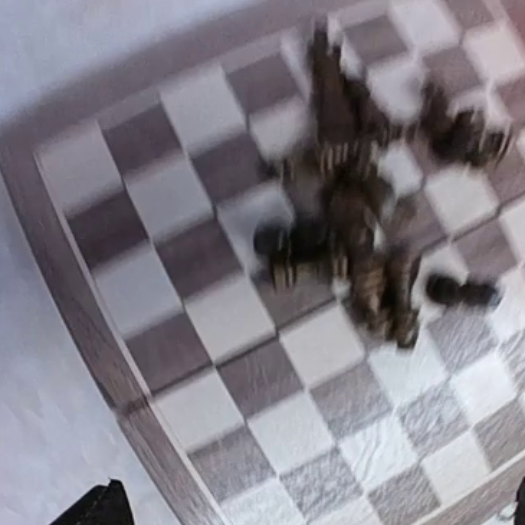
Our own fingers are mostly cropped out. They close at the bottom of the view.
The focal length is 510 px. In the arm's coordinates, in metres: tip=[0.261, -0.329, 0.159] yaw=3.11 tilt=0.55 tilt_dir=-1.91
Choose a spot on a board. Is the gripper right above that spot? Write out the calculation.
Board: at (285, 419)
Going straight down, the gripper lands at: (267, 398)
Offset right in the picture ≈ 0.008 m
Offset up in the picture ≈ -0.010 m
Picture right, in the arm's axes = (cos(yaw), sin(yaw)) = (cos(3.11), sin(3.11)) = (-1.000, 0.032)
Picture up, in the arm's axes = (-sin(yaw), cos(yaw)) = (-0.032, -1.000)
Move = offset right × picture right + offset up × picture up = 0.008 × (-1.000, 0.032) + (-0.010) × (-0.032, -1.000) = (-0.008, 0.010) m
Target = tip + move = (0.261, -0.329) + (-0.008, 0.010) = (0.253, -0.319) m
Distance to move = √((-0.008)² + 0.010²) = 0.013 m
Lined up (within 0.02 m)? 0.013 < 0.02, so yes
